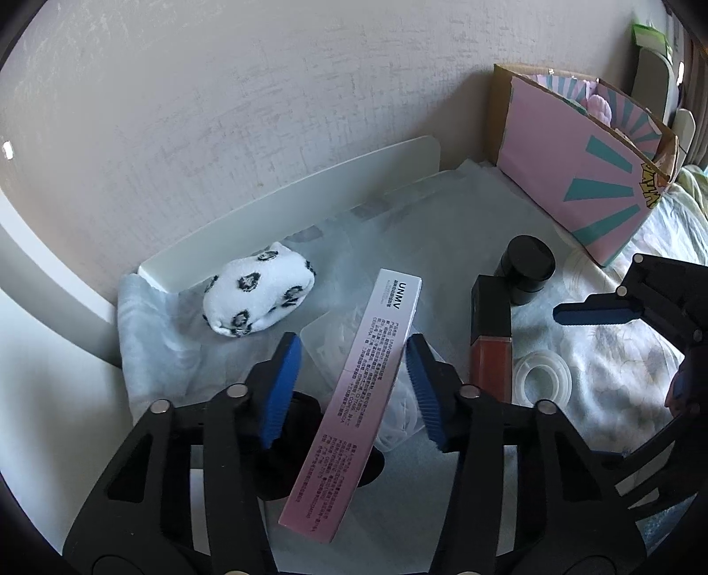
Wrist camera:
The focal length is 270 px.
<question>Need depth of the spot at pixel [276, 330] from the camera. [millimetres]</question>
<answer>217 mm.</answer>
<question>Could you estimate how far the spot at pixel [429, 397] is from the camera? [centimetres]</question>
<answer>I'd estimate 8.5 cm.</answer>
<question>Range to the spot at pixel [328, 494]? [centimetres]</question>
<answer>About 8.4 cm.</answer>
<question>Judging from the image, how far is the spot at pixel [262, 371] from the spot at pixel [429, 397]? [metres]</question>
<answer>Best guess: 0.059 m.</answer>
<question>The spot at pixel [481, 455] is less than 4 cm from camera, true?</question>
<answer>Nope.</answer>
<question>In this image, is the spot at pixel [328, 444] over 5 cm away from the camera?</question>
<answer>Yep.</answer>
